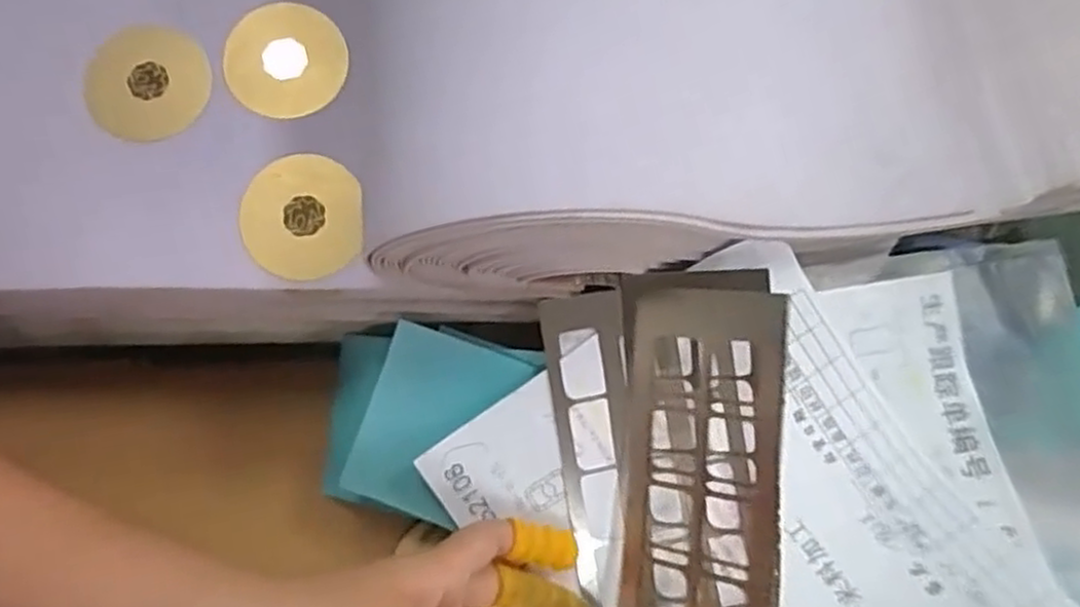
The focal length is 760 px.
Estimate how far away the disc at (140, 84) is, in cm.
37.2
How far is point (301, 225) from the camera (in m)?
0.356
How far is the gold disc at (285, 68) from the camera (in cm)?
37.0
